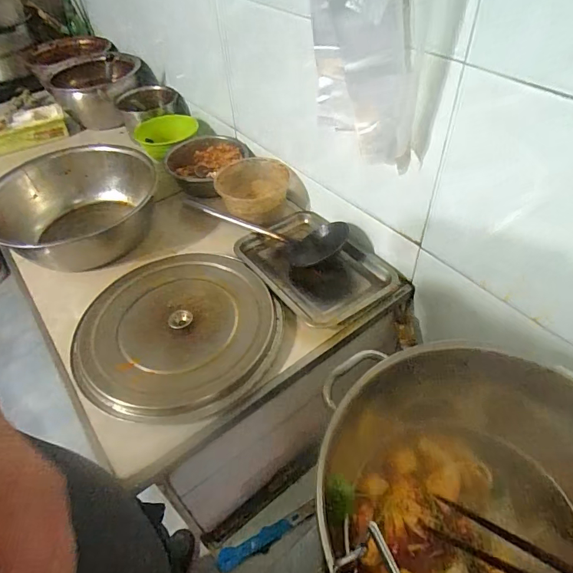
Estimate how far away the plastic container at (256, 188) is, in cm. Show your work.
Opposite edges: (213, 186), (289, 186)
Actual span: about 16.8 cm
Span in the image = 289 - 213 = 76 px
Focal length: about 420 px
Depth = focal length * actual span / span in the image = 420 * 16.8 / 76 = 92.8 cm
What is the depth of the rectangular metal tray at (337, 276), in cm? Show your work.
Opposite edges: (234, 245), (400, 284)
Actual span: about 33.9 cm
Span in the image = sqrt((400 - 234)^2 + (284 - 245)^2) = 171 px
Depth = focal length * actual span / span in the image = 420 * 33.9 / 171 = 83.3 cm
